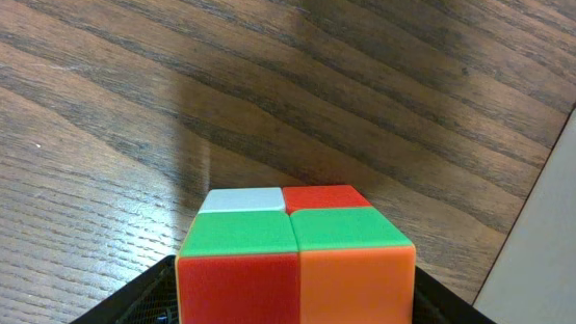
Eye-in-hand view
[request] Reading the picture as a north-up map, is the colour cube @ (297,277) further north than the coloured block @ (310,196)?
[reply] no
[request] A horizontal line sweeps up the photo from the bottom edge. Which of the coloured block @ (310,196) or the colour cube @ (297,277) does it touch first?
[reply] the colour cube
